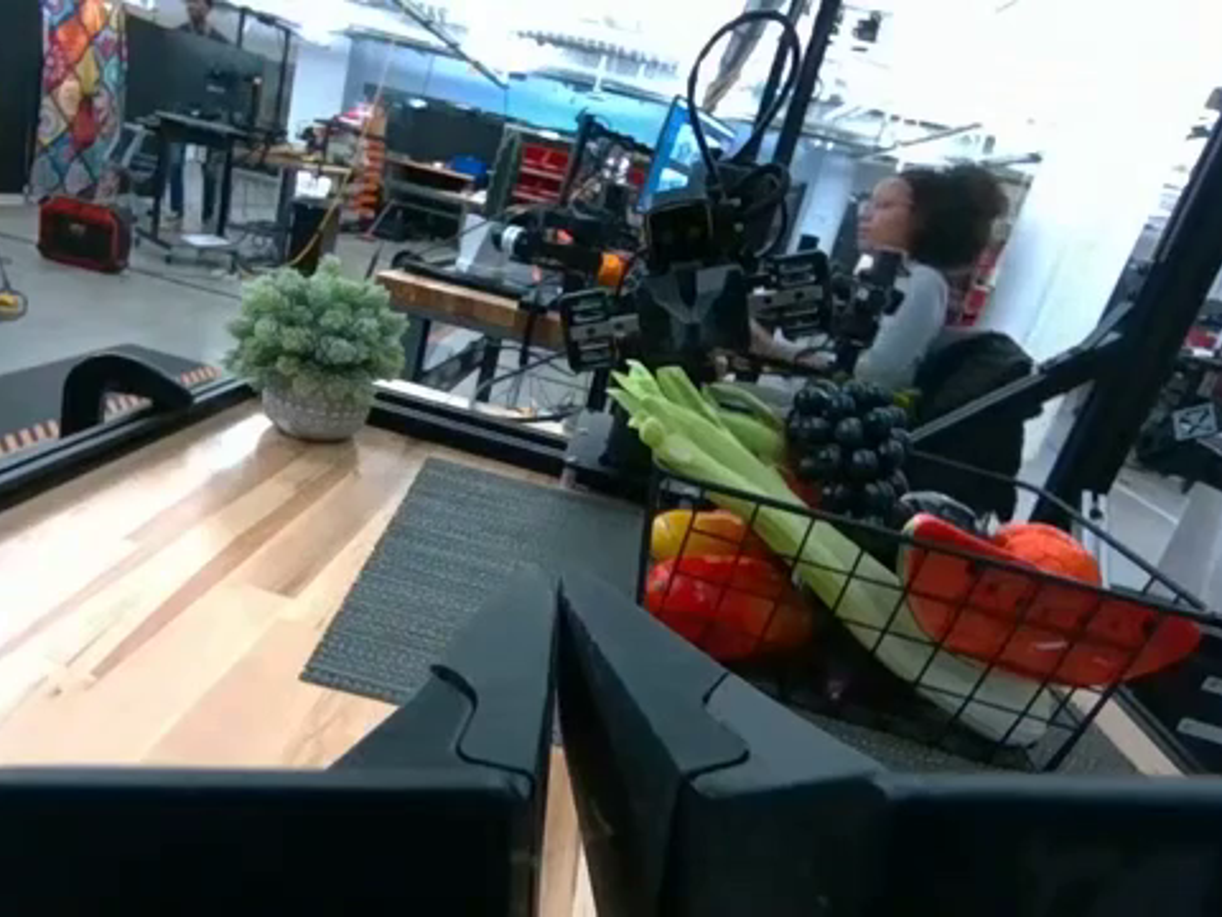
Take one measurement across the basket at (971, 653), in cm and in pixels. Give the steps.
Physical span ≈ 30.0 cm
Opposite edges: (641, 598), (1191, 653)
Span in the image = √((1191 − 641)² + (653 − 598)²) = 553 px
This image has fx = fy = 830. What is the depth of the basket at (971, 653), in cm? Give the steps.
Depth = focal length × physical span / span in the image = 830 × 30.0 / 553 = 45.0 cm
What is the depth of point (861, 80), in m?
4.455
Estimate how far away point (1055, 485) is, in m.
0.691
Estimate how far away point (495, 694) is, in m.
0.070
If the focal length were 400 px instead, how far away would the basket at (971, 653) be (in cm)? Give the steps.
Depth = focal length × physical span / span in the image = 400 × 30.0 / 553 = 21.7 cm
